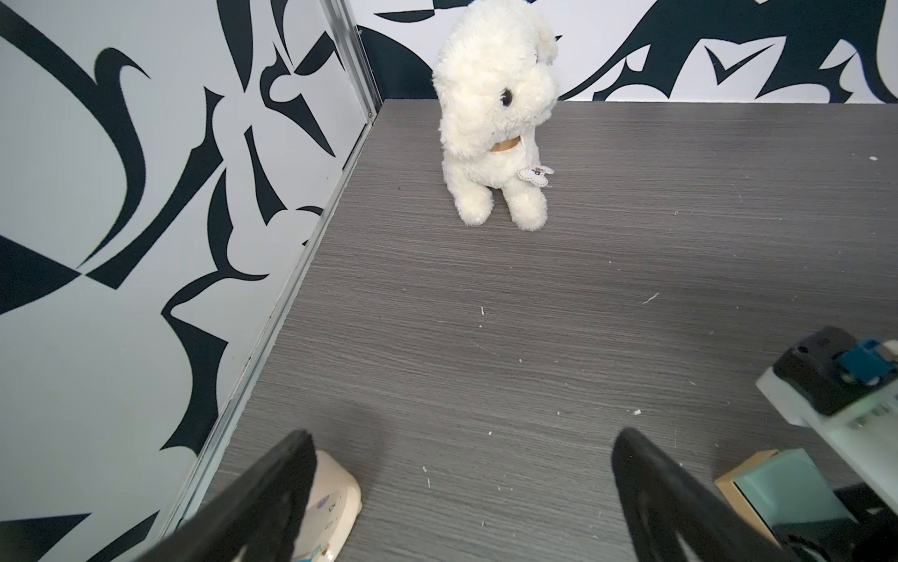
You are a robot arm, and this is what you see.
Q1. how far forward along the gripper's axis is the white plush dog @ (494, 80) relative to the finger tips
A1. About 24.1 centimeters

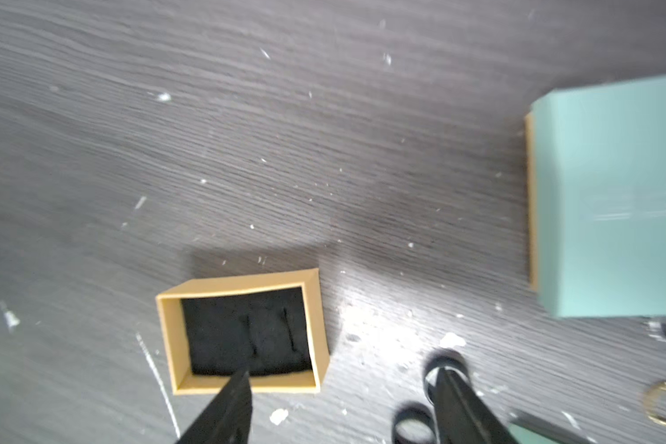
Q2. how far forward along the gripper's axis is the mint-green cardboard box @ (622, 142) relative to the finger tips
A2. About 4.1 centimeters

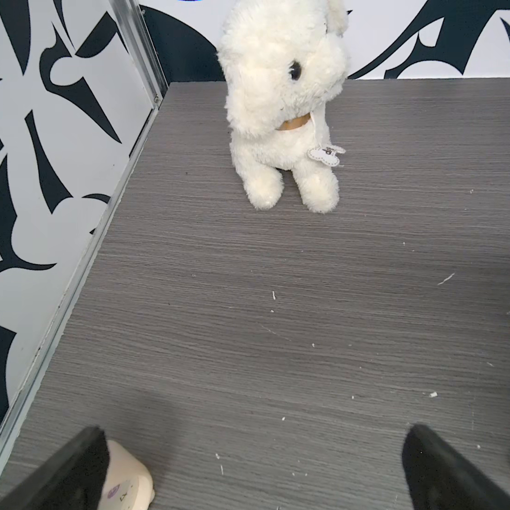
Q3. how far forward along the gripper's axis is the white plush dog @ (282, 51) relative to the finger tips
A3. About 23.3 centimeters

